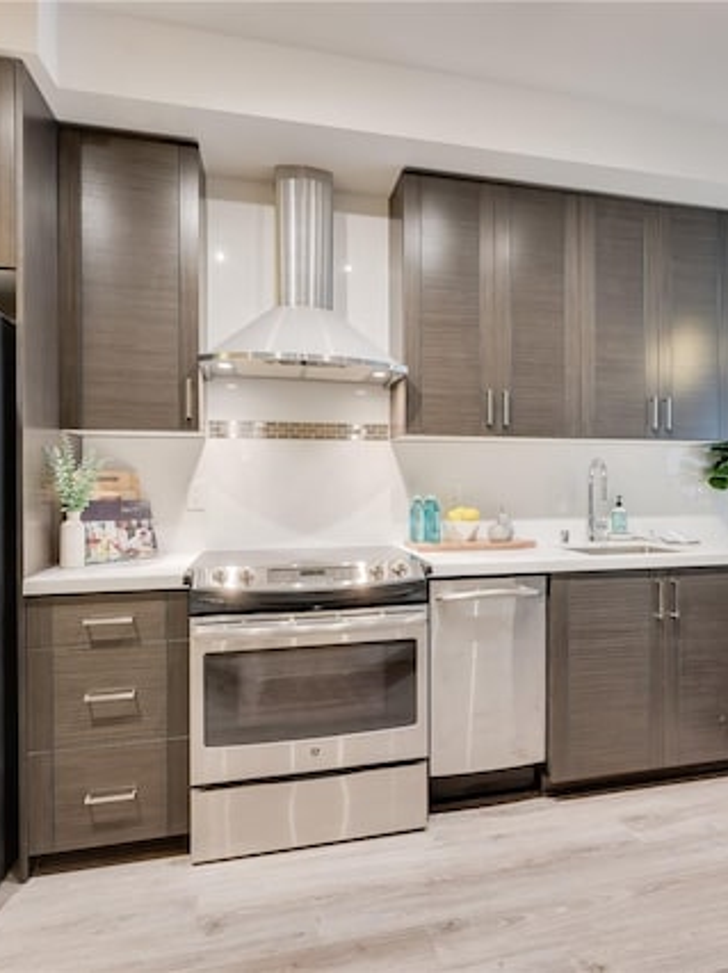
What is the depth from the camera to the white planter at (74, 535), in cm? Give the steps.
Edge pixels: (72, 510), (72, 568)
Real size parallel to the image plane ≈ 19.6 cm
Size in pixels = 568 - 510 = 58 px
Focal length ≈ 600 px
Distance from the camera = focal length · real size / size in pixels = 600 · 19.6 / 58 = 202.8 cm
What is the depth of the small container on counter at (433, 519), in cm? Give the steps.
Edge pixels: (431, 495), (433, 543)
Real size parallel to the image plane ≈ 21.6 cm
Size in pixels = √((433 - 431)² + (543 - 495)²) = 48 px
Distance from the camera = focal length · real size / size in pixels = 600 · 21.6 / 48 = 270.0 cm
